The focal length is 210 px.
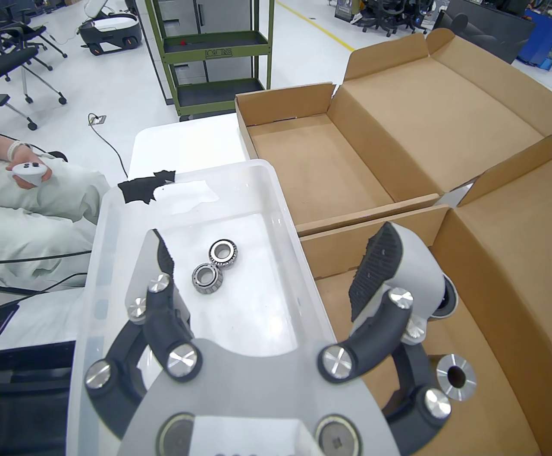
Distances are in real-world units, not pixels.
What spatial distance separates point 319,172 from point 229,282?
0.233 m

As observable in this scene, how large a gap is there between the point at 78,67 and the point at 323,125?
3.111 metres

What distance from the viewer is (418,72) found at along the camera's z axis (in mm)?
370

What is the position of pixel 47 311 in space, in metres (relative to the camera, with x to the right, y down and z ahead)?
(-0.532, 0.227, 0.452)

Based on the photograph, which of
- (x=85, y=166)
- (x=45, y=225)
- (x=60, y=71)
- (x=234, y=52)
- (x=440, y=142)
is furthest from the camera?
(x=60, y=71)

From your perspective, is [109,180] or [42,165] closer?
[42,165]

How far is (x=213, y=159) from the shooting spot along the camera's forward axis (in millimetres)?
392

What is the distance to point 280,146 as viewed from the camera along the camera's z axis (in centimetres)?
40.0

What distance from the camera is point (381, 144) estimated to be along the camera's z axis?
330 mm

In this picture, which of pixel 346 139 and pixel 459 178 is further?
pixel 346 139

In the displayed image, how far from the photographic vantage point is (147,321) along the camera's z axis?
7.2 centimetres

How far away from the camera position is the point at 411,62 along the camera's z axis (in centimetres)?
39.6

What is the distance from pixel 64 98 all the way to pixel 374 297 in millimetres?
2604

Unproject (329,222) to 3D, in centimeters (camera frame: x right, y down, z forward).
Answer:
(6.7, 0.5, 22.9)

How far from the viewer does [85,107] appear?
1.610 meters

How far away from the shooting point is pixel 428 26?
99.50 inches

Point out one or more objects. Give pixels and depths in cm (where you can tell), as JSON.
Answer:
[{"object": "black scrap", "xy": [144, 187], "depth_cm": 23.8}, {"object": "silver bushing", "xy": [455, 377]}, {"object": "bearings", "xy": [207, 277], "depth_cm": 26.3}, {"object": "bin", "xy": [283, 207], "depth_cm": 21.3}]

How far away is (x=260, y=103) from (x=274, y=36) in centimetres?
269.8
